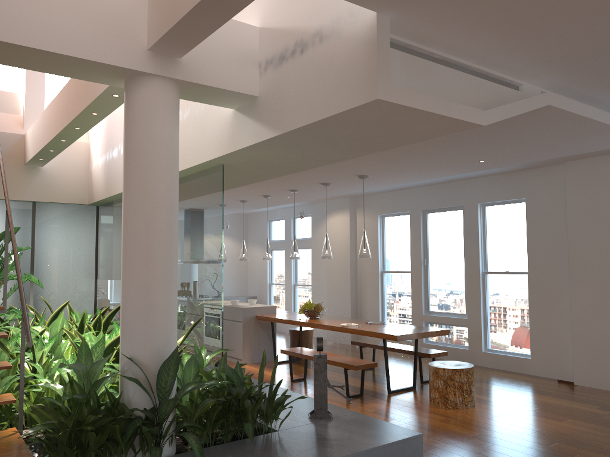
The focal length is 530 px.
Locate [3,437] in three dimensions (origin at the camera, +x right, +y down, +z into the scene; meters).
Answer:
(-1.63, 1.13, 2.86)

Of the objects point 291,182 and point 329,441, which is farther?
point 291,182

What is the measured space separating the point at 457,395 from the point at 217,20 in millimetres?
4258

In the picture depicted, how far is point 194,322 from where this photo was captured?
4256mm

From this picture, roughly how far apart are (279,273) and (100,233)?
554 centimetres

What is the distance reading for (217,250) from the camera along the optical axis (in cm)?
424

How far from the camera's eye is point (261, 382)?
3.44 meters

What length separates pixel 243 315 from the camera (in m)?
7.82

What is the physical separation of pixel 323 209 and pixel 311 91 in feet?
24.8

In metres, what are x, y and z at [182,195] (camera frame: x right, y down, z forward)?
(-1.12, -0.30, 4.84)

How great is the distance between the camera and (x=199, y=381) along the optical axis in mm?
3185

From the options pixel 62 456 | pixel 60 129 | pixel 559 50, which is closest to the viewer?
pixel 62 456

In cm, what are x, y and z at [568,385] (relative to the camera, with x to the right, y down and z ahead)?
(315, 187, 631)

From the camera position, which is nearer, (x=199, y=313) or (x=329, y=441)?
(x=329, y=441)

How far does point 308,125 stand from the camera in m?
3.09

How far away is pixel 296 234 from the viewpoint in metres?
11.4

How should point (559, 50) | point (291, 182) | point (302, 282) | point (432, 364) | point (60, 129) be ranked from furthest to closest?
point (302, 282), point (291, 182), point (432, 364), point (60, 129), point (559, 50)

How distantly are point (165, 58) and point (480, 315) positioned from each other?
5987mm

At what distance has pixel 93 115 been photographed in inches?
173

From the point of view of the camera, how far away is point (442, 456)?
13.1 feet

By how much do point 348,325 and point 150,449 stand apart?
3.94 m

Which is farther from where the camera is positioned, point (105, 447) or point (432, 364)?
point (432, 364)

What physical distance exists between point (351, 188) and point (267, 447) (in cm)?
472
